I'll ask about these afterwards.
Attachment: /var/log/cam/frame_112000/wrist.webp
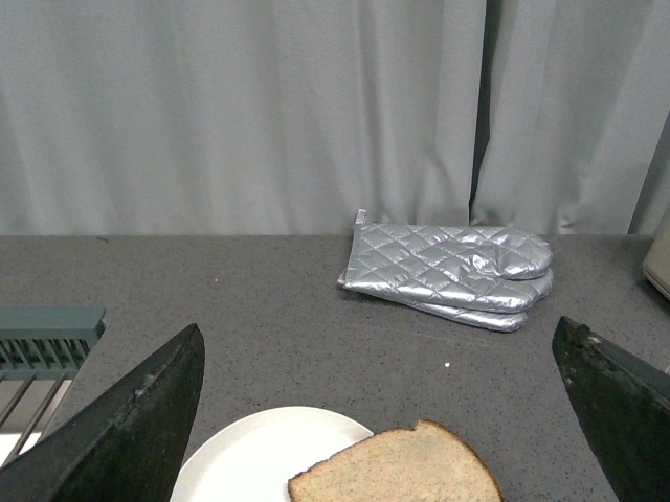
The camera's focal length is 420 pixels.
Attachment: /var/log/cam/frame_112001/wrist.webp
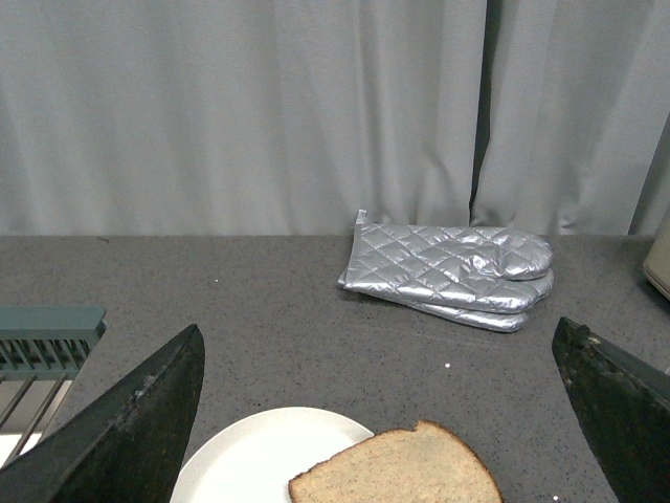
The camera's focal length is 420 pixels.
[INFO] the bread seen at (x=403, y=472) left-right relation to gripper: Right
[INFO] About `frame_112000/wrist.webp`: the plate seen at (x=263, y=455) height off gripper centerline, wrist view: Down by 25.0 cm
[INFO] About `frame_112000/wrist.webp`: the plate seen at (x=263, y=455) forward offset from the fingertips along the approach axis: 13.9 cm
